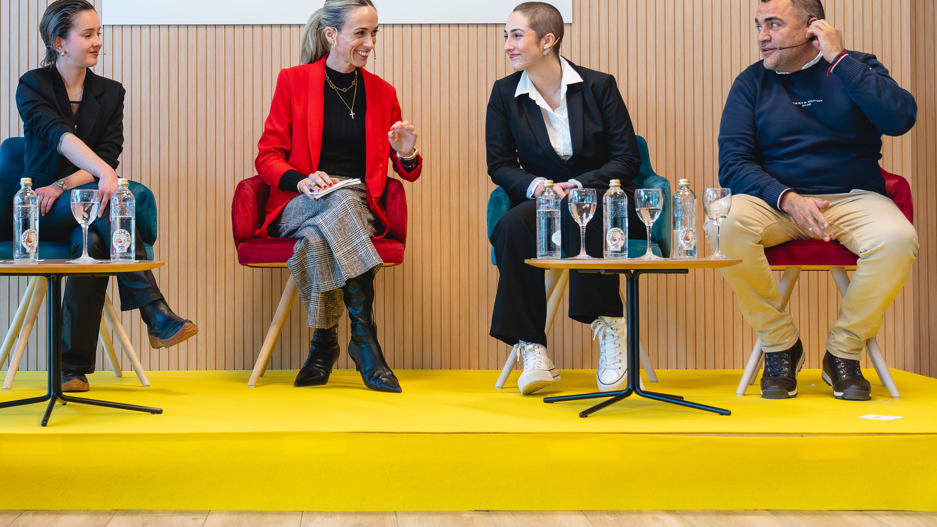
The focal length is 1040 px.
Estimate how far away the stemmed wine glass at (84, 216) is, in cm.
300.0
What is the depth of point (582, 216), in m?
2.980
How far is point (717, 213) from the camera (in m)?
3.059
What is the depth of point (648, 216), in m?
3.055
